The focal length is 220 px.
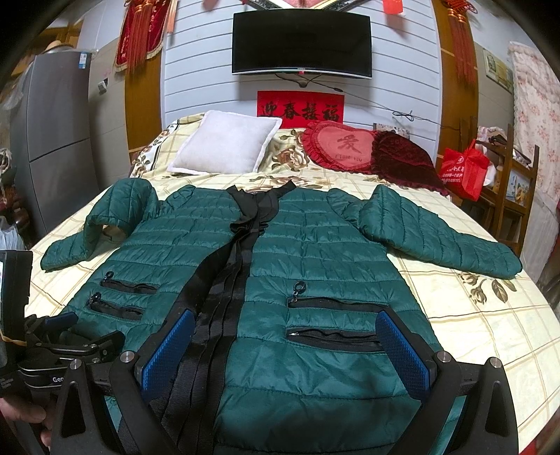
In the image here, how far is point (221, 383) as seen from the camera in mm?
131

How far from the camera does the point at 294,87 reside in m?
0.955

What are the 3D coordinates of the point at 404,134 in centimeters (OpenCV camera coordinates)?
(73.7, -68.3, 101.1)

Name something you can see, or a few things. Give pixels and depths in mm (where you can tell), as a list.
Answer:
- red bag [462, 168]
- black zip band [224, 298]
- grey fridge [53, 140]
- white pillow [226, 147]: 802 mm
- bed [473, 315]

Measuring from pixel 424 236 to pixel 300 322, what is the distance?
292 millimetres

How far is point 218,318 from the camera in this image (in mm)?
190

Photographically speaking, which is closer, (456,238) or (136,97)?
(456,238)

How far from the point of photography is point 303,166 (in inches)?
40.21

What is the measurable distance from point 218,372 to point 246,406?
1.36 inches

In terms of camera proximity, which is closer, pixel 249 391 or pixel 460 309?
pixel 249 391

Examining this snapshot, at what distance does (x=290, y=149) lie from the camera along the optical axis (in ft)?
3.381

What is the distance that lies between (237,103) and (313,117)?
45.0 cm

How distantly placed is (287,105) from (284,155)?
0.341 m

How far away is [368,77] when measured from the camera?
2.558ft

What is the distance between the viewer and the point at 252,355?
15.5 cm

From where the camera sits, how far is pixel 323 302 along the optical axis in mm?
215

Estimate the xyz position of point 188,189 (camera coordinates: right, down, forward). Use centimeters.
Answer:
(-22.8, -14.5, 48.2)

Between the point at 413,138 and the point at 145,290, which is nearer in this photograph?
the point at 145,290
